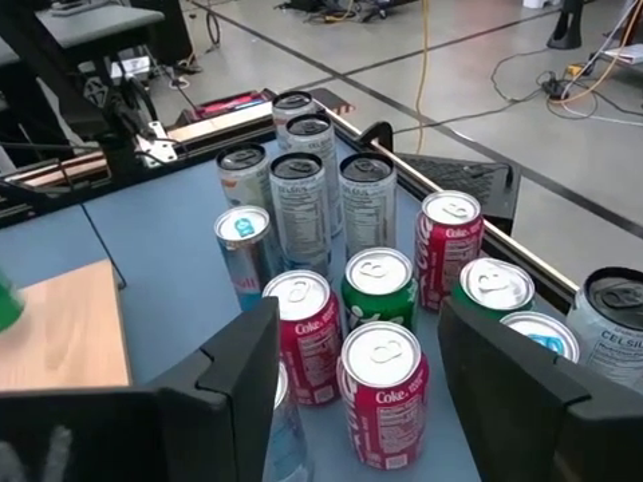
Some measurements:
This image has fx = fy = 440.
Assuming identical actual sizes, which would cover fewer pixels: the silver can near (626, 309) or the blue can near (244, 233)?
=> the blue can
Cropping in from just one edge, from which edge, bottom or top, would the red cola can near (450, 221) survive longer than the silver can near (626, 309)?
=> bottom
If the blue can near (244, 233) and the red cola can near (450, 221) exchange spots in this image, where does the blue can near (244, 233) sit relative to the red cola can near (450, 221), left or right?
=> right
If you listed the objects in the order a Hebrew reader scans a line, which comes first, the red cola can near (450, 221) or the blue can near (244, 233)?
=> the red cola can
With +z pointing forward from the camera, does the red cola can near (450, 221) have the lesser z coordinate compared with the silver can near (626, 309)?
=> no
If this photo were flipped upside down, would the silver can near (626, 309) appear below the blue can near (244, 233)?
=> no
